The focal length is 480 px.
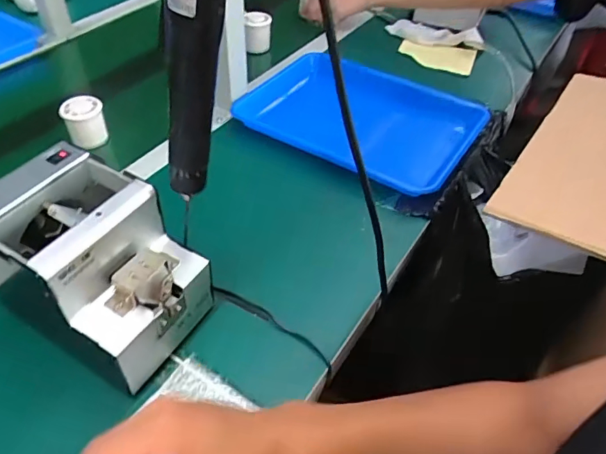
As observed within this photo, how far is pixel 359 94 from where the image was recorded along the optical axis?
0.90 metres

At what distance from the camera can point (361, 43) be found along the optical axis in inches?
41.43

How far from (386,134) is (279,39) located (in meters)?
0.31

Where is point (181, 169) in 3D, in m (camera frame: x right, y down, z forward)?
(-0.103, -0.049, 0.402)

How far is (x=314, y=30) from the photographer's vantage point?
109.5 cm

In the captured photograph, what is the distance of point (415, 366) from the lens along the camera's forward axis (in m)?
0.85

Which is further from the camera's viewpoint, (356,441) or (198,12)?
(356,441)

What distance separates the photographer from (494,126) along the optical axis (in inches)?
32.12

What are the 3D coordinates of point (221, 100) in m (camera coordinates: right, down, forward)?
(-0.128, -0.198, 0.746)

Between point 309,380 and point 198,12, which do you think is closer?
point 198,12

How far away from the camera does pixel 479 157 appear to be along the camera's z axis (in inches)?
30.35

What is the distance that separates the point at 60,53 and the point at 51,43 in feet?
0.10

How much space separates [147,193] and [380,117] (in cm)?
63.4

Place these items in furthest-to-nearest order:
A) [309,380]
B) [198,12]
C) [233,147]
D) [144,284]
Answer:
[233,147], [309,380], [144,284], [198,12]

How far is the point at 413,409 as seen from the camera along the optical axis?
15.51 inches

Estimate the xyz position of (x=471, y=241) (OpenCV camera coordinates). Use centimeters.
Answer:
(24.5, 2.2, 72.0)

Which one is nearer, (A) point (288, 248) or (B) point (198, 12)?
(B) point (198, 12)

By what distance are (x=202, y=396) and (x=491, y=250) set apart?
0.49 metres

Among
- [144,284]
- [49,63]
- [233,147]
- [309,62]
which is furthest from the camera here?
[49,63]

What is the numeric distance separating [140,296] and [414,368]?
1.898ft

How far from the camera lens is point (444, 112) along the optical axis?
3.050 ft

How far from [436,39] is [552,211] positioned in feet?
2.05

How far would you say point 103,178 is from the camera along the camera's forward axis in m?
0.46
